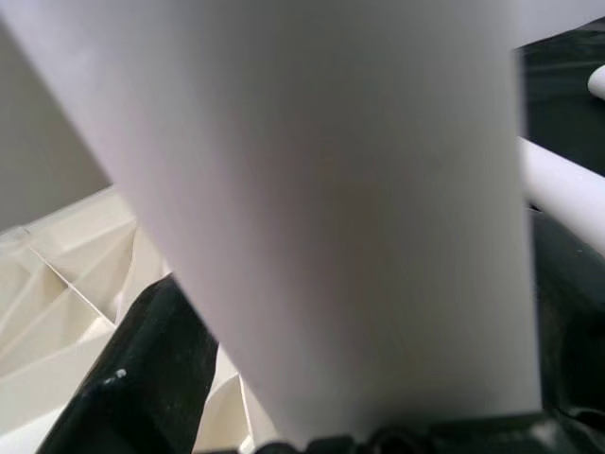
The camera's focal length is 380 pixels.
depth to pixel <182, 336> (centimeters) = 7
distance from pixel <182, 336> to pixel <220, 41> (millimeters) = 50
